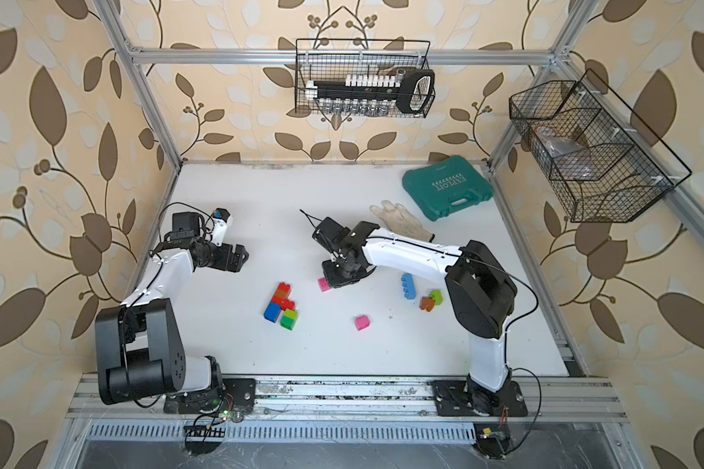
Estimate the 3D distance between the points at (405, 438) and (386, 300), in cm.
30.4
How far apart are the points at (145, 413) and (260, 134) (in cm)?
84.2
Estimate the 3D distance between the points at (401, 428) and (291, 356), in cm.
44.5
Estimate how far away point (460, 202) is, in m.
1.095
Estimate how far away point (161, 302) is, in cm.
45.8
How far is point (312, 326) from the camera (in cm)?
86.5
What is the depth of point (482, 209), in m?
1.084
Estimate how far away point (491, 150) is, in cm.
122.2
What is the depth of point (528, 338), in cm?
83.9
